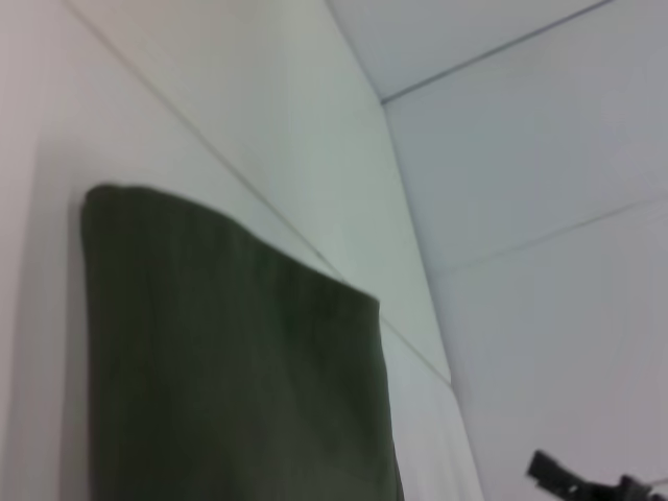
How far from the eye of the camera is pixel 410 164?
1.170 meters

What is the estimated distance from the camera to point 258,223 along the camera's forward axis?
47.7cm

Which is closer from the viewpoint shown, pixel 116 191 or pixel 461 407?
pixel 116 191

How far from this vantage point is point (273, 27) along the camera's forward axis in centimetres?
69.8

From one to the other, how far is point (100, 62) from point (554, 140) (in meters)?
0.865

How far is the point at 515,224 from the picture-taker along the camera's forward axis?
103.1cm

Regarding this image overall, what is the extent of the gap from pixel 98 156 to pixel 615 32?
101.4 cm

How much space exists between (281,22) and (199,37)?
0.860 ft

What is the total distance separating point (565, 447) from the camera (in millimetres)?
874

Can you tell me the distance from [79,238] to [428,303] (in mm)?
771

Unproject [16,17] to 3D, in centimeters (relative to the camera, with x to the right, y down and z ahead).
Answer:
(-14.4, -11.0, 29.7)

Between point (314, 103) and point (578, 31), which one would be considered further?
point (578, 31)

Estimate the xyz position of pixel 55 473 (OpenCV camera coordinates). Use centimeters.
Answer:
(-9.6, 7.8, 22.9)

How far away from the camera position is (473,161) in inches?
43.76

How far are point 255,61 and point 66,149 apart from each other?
334 mm

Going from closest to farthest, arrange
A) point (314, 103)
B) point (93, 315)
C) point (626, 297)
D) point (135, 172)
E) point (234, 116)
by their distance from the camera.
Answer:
point (93, 315)
point (135, 172)
point (234, 116)
point (314, 103)
point (626, 297)

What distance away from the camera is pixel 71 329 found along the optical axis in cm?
26.0

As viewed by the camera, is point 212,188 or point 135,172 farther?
point 212,188

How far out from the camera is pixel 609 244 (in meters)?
0.950

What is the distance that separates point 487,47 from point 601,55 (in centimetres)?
19.4

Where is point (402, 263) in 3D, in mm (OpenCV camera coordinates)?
(110, 13, 921)

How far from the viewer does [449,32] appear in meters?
1.123

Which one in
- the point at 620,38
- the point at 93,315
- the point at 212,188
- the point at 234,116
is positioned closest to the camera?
the point at 93,315
